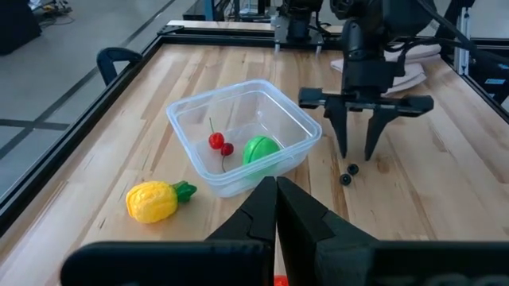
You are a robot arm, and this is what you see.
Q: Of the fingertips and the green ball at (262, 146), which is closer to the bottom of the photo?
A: The fingertips are closer to the bottom edge than the green ball at (262, 146).
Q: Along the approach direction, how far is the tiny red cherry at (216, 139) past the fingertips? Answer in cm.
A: 27.4 centimeters forward.
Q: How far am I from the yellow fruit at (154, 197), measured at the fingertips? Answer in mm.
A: That's about 223 millimeters.
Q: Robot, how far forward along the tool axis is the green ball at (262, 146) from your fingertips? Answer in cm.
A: That'd be 22.5 centimeters.
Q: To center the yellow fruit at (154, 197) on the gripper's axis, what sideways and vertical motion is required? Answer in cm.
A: The in-plane displacement from the gripper axis to the yellow fruit at (154, 197) amounts to 12.6 centimeters left and 9.9 centimeters down.
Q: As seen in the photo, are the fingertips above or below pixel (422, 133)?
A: In the photo, the fingertips are below pixel (422, 133).
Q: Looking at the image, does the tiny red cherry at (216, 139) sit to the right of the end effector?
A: no
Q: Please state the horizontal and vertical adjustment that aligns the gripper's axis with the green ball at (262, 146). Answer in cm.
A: The in-plane displacement from the gripper axis to the green ball at (262, 146) amounts to 0.2 centimeters left and 6.3 centimeters down.
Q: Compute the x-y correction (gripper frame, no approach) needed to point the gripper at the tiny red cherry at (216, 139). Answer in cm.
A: The gripper should go 7.1 centimeters left and 6.9 centimeters down.
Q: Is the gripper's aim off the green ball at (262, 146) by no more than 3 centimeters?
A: no
